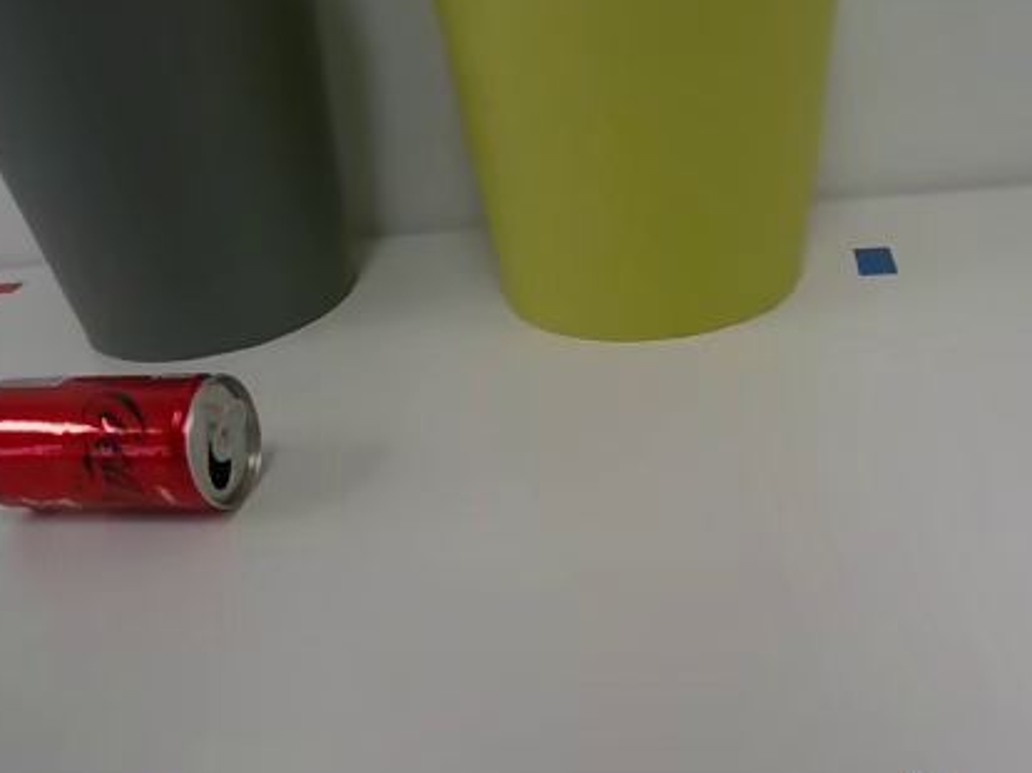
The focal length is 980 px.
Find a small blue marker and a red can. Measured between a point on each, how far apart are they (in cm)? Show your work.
Small blue marker: pixel (874, 259), depth: about 51.5 cm
Red can: pixel (190, 441), depth: about 35.5 cm
Offset across the image: about 32.5 cm
Depth offset = 51.5 - 35.5 = 16.0 cm
Straight-line distance = sqrt(offset across the image^2 + depth offset^2) = sqrt(32.5^2 + 16.0^2) = 36.2 cm
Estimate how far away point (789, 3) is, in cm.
38.8
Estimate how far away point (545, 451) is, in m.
0.40
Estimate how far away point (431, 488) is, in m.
0.38
